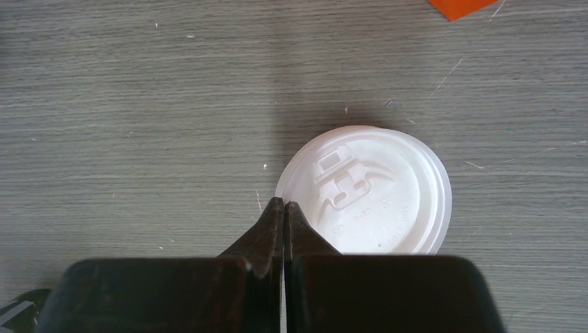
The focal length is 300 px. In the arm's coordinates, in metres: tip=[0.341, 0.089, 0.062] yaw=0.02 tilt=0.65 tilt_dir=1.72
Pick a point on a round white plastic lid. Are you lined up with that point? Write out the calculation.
Round white plastic lid: pixel (364, 178)
Where the gripper would land if it went straight down: (293, 180)
Gap right in the image ≈ 0.041 m
Gap up in the image ≈ 0.010 m
Image right, in the arm's axes = (cos(yaw), sin(yaw)) = (cos(0.02), sin(0.02)) = (1.000, 0.020)
Image up, in the arm's axes = (-sin(yaw), cos(yaw)) = (-0.020, 1.000)
Move = gap right * image right + gap up * image up = 0.041 * (1.000, 0.020) + 0.010 * (-0.020, 1.000) = (0.041, 0.011) m
New position = tip + move = (0.341, 0.089) + (0.041, 0.011) = (0.382, 0.100) m
Length of the move = sqrt(0.041^2 + 0.011^2) = 0.042 m
Lined up (within 0.02 m)? 0.042 >= 0.02, so no
